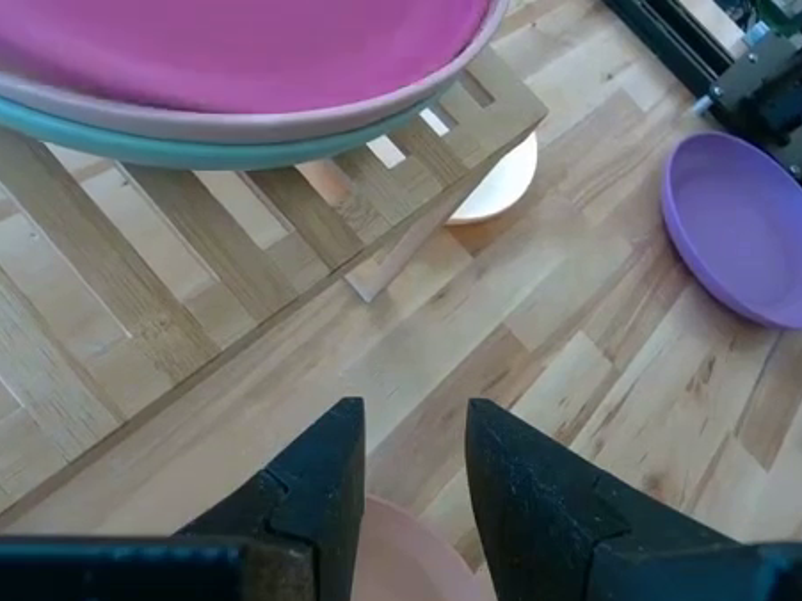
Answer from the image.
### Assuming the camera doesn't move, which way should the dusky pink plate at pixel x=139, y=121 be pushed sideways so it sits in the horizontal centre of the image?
Right.

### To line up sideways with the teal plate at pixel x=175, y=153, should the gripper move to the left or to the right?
Left.

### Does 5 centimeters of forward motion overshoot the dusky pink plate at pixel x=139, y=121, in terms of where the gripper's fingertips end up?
Yes.

